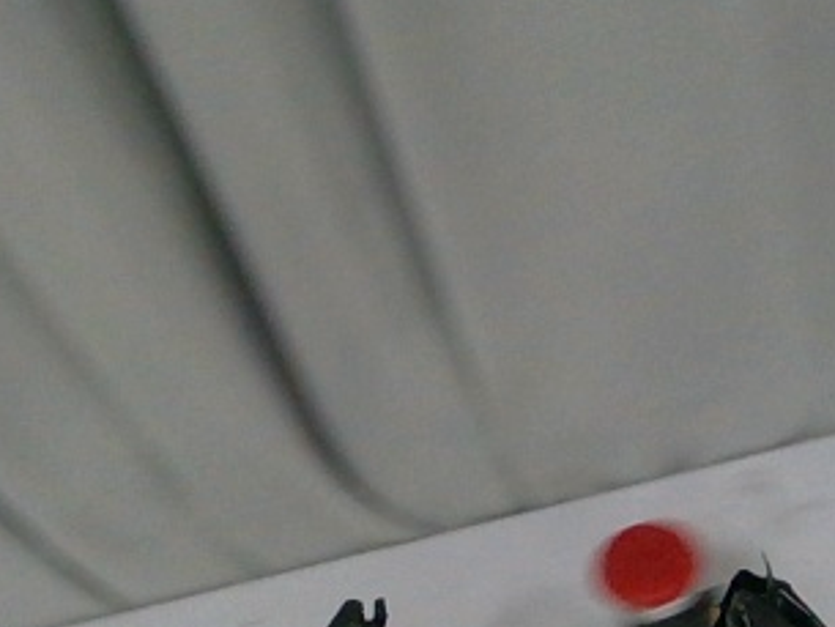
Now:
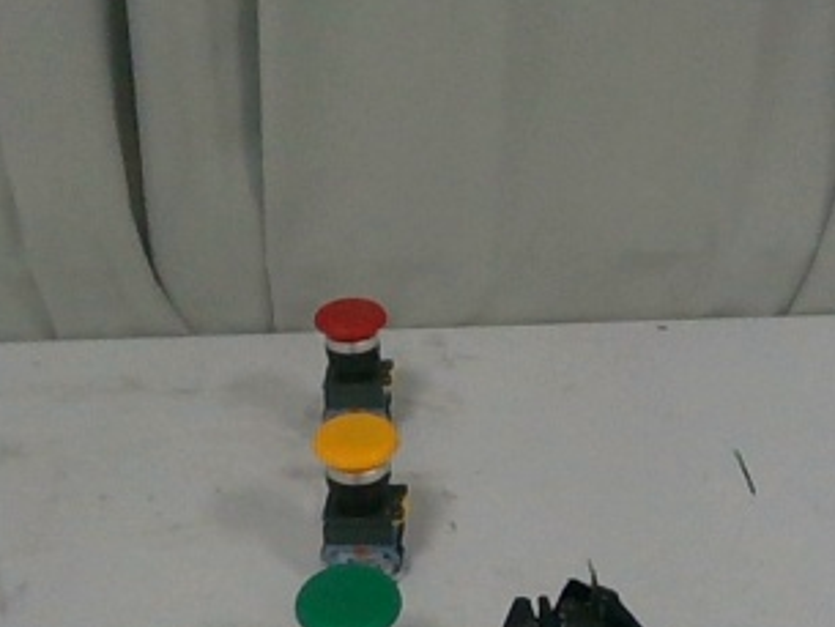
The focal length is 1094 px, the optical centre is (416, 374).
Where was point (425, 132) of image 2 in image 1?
[681, 234]
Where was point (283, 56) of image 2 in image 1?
[448, 199]
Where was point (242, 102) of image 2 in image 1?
[409, 268]
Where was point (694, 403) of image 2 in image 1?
out of view
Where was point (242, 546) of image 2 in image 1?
out of view
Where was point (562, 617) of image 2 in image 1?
on the gripper
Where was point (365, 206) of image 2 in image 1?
[616, 346]
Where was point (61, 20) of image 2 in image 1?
[136, 247]
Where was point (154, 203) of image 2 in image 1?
[333, 417]
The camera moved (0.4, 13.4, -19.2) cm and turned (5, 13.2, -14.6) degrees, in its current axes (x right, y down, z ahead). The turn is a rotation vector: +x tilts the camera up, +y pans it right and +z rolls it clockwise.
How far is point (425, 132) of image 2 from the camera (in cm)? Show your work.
Same point in image 1: (681, 234)
Lens distortion: small
Without the rotation = (681, 234) rotated by (-5, -13.2, 14.6) degrees = (439, 370)
Parallax in y = 370 - 132 = 238 px
Pixels from centre = 370 - 374 = -4 px
Depth = (focal length * move down - pixels from centre * move ahead) / parallax = (1094 * 13.4 - (-4) * (-19.2)) / 238 = (14659.6 - 76.8) / 238 = 14582.8 / 238 = 61.3 cm
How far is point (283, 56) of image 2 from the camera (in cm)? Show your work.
Same point in image 1: (448, 199)
Lens distortion: small
Without the rotation = (448, 199) rotated by (-5, -13.2, 14.6) degrees = (228, 275)
Parallax in y = 275 - 56 = 219 px
Pixels from centre = 275 - 374 = -99 px
Depth = (focal length * move down - pixels from centre * move ahead) / parallax = (1094 * 13.4 - (-99) * (-19.2)) / 219 = (14659.6 - 1900.8) / 219 = 12758.8 / 219 = 58.3 cm
